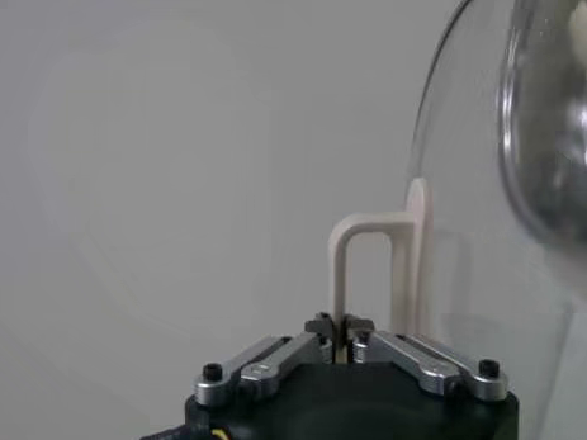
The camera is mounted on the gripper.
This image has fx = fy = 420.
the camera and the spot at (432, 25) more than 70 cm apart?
no
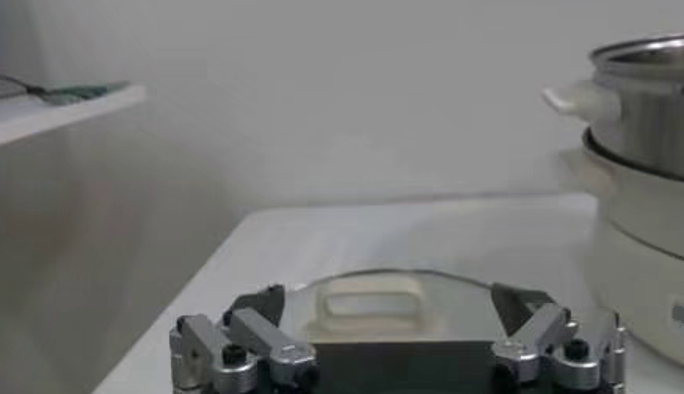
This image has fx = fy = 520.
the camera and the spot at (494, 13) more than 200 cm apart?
no
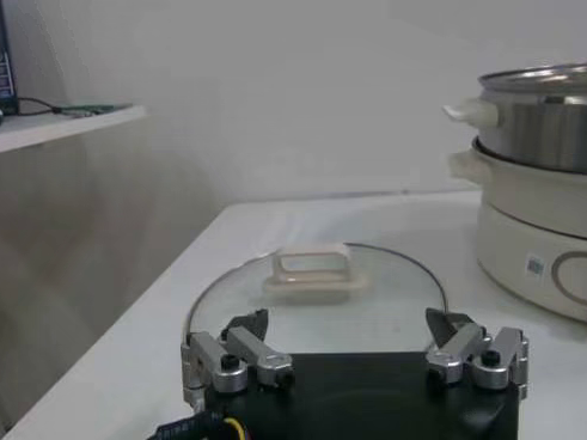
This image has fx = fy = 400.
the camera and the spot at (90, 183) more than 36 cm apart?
yes
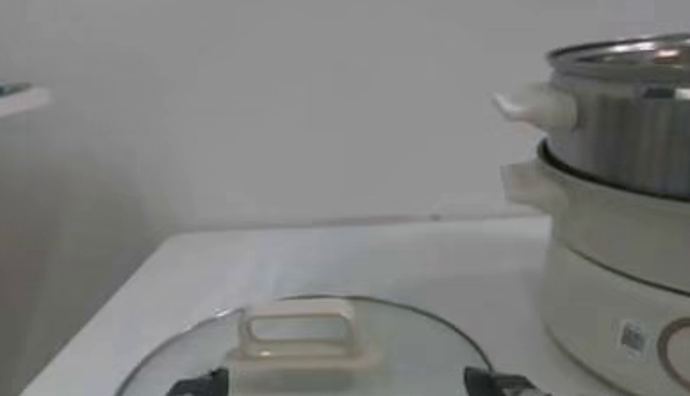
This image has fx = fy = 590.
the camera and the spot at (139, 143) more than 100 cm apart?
no
